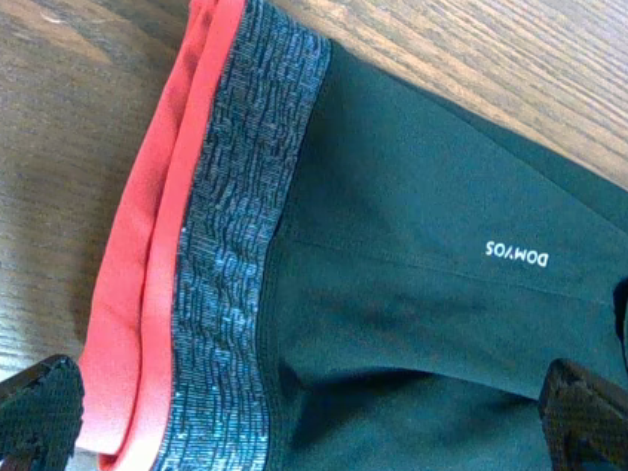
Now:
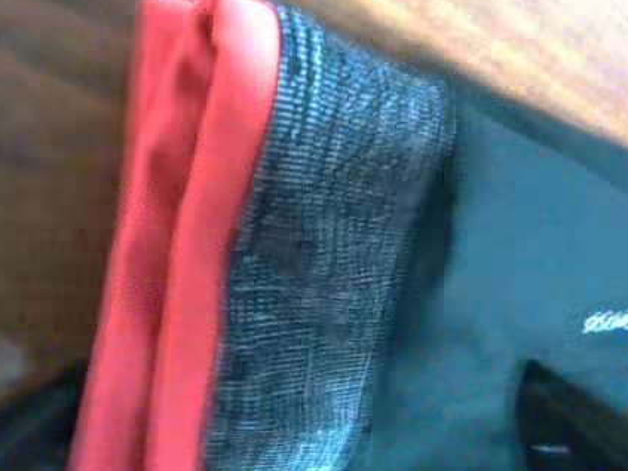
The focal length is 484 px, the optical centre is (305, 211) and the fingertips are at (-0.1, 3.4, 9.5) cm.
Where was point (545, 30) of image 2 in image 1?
[448, 52]
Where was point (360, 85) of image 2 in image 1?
[281, 23]
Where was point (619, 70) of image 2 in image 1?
[514, 85]
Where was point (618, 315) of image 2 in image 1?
[518, 249]
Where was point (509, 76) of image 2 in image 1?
[420, 75]
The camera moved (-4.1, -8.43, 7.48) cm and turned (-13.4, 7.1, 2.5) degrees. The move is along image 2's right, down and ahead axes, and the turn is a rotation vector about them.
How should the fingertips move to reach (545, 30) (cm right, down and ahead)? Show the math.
Same point in image 1: (448, 52)
Lens distortion: small
Without the rotation = (448, 52) rotated by (13.4, -7.1, -2.5) degrees = (387, -85)
Disparity in x = 387 - 545 = -158 px
Pixels from centre = 387 - 305 = 82 px
Depth = (focal length * move right - pixels from centre * move ahead) / disparity = (484 * (-4.1) - 82 * 7.48) / (-158) = (-1984.4 - 613.36) / (-158) = -2597.76 / (-158) = 16.4 cm
Right of the camera = (x - centre x) * depth / focal length = (545 - 305) * 16.4 / 484 = 8.1 cm
Down from the camera = (y - centre y) * depth / focal length = (30 - 211) * 16.4 / 484 = -6.1 cm
From the fingertips = (right, down, depth) - fingertips = (8.1, -6.1, 16.4) - (-0.1, 3.4, 9.5) = (8.2, -9.5, 6.9) cm
Between the fingers? no
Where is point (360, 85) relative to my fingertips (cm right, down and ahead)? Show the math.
Same point in image 1: (281, 23)
Lens distortion: small
Without the rotation = (281, 23) rotated by (13.4, -7.1, -2.5) degrees = (200, -125)
Disparity in y = -125 - 85 = -210 px
Pixels from centre = -125 - 211 = -336 px
Depth = (focal length * move down - pixels from centre * move ahead) / disparity = (484 * (-8.43) - (-336) * 7.48) / (-210) = (-4080.12 - (-2513.28)) / (-210) = -1566.84 / (-210) = 7.5 cm
Right of the camera = (x - centre x) * depth / focal length = (360 - 305) * 7.5 / 484 = 0.9 cm
Down from the camera = (y - centre y) * depth / focal length = (85 - 211) * 7.5 / 484 = -2.0 cm
From the fingertips = (right, down, depth) - fingertips = (0.9, -2.0, 7.5) - (-0.1, 3.4, 9.5) = (1.0, -5.4, -2.0) cm
Between the fingers? no
